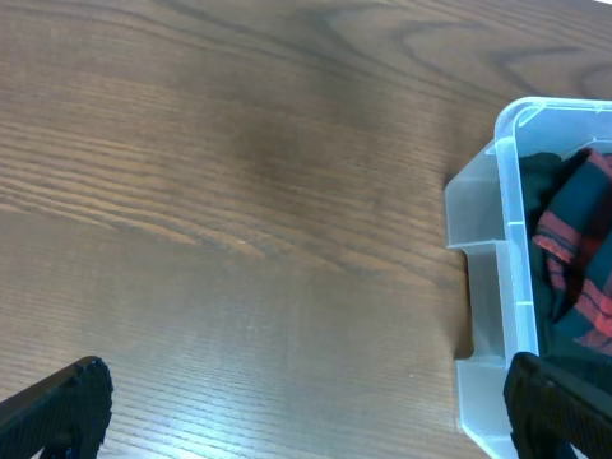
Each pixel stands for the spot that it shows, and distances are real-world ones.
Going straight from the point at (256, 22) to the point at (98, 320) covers 32.1cm.
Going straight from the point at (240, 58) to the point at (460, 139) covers 23.4cm.
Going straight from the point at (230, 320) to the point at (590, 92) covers 44.2cm.
